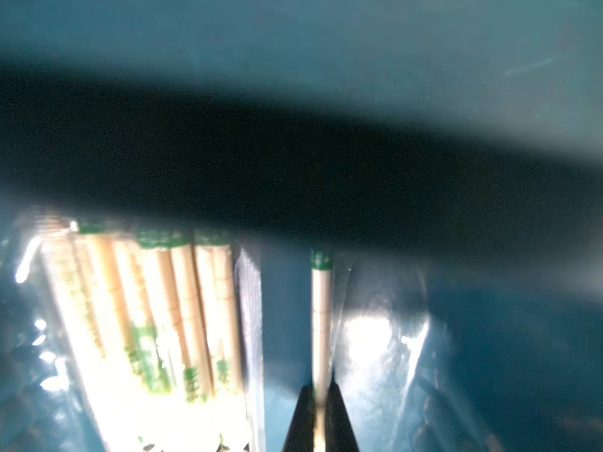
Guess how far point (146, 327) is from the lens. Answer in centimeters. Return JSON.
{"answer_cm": 9.8}
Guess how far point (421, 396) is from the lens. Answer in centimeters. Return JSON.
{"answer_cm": 10.0}
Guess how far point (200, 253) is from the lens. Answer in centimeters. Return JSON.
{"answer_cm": 8.9}
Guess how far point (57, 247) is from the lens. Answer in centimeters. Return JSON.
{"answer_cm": 9.2}
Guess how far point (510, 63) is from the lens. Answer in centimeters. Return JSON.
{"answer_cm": 6.2}
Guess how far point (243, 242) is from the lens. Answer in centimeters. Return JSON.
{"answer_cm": 8.7}
